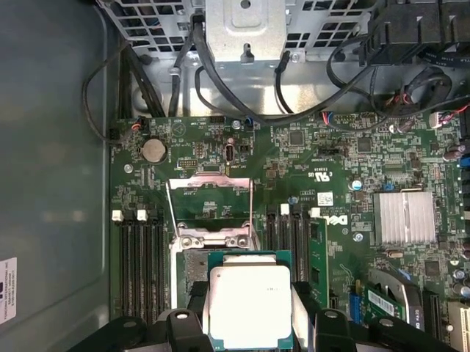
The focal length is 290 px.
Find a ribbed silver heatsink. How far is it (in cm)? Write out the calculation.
Position in the image: (403, 215)
Edges: (375, 219), (434, 217)
Size in pixels = √((434 - 375)² + (219 - 217)²) = 59 px
True size ≈ 4.7 cm
Depth = focal length × true size / size in pixels = 290 × 4.7 / 59 = 23.1 cm
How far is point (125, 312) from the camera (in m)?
0.24
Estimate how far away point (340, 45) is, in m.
0.25
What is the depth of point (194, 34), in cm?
19.0
